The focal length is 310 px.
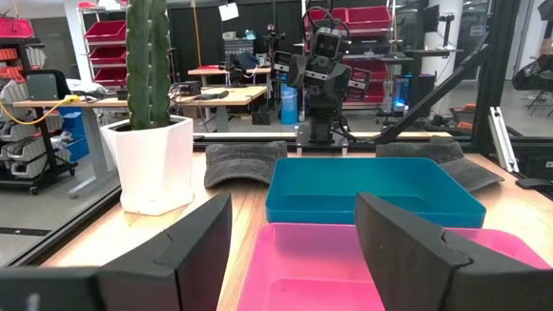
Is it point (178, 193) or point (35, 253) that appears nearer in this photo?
point (35, 253)

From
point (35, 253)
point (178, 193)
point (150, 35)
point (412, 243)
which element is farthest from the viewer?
point (178, 193)

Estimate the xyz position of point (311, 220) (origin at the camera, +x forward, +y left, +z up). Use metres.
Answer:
(0.372, -0.041, -0.078)

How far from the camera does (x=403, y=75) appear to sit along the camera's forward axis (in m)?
3.496

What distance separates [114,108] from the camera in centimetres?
227.9

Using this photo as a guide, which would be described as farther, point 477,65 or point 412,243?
point 477,65

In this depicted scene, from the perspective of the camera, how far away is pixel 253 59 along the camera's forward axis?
11.265 ft

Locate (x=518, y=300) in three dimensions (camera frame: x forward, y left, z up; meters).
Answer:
(0.046, -0.036, -0.021)

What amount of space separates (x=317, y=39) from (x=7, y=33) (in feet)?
9.567

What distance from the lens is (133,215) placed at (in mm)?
505

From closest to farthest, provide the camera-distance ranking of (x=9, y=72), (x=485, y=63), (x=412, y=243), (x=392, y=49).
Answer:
(x=412, y=243) < (x=485, y=63) < (x=9, y=72) < (x=392, y=49)

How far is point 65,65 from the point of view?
4.073 metres

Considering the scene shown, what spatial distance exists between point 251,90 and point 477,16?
112.46 inches

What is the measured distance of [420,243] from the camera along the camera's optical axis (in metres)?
0.069

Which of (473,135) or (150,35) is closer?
(150,35)

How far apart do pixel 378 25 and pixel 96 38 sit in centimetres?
347.8

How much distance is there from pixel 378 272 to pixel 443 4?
429.2cm

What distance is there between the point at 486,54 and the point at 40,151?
3411 mm

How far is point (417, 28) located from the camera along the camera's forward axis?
3.551 meters

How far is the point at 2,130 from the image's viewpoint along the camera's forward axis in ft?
8.325

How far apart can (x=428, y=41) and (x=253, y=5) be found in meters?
2.103

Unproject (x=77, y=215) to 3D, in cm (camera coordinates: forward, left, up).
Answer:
(47.5, 31.4, -9.4)

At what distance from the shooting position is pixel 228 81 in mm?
3331
